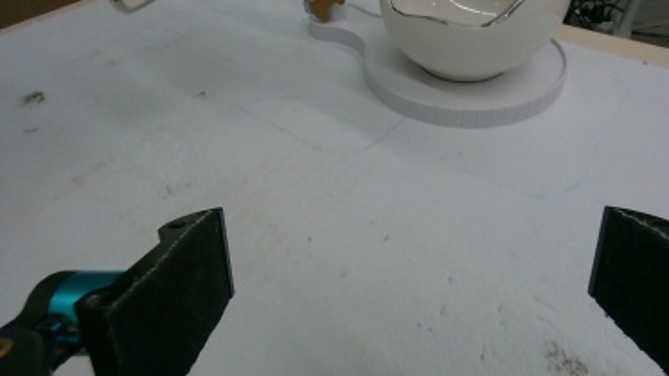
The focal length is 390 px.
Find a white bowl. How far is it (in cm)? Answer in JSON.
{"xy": [468, 33], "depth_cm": 24.7}
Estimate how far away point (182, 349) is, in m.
0.073
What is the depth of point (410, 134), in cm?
28.6
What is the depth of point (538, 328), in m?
0.185
